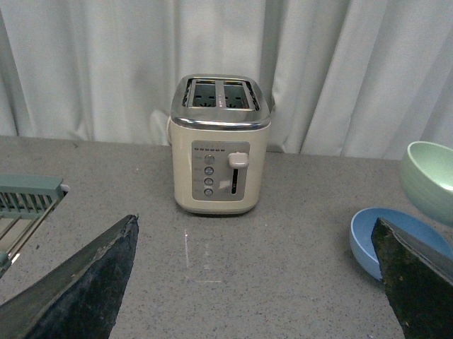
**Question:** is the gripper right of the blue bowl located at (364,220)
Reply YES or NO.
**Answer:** NO.

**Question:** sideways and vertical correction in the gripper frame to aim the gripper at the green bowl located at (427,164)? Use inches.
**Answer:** 11.4 right, 5.1 down

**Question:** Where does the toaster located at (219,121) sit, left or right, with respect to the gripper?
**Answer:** left

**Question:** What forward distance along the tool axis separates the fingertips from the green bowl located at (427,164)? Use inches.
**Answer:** 11.3

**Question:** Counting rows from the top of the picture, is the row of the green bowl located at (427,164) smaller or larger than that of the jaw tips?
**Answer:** Smaller.

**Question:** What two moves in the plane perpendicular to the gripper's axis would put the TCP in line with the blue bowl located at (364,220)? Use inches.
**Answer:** 8.3 right, 8.8 down

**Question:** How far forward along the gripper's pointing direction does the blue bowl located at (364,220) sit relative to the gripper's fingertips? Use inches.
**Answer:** 10.7

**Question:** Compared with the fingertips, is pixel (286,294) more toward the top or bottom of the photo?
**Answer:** Bottom.

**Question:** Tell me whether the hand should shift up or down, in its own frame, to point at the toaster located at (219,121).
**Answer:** down

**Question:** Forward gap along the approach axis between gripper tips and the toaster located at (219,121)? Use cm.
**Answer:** 29.7

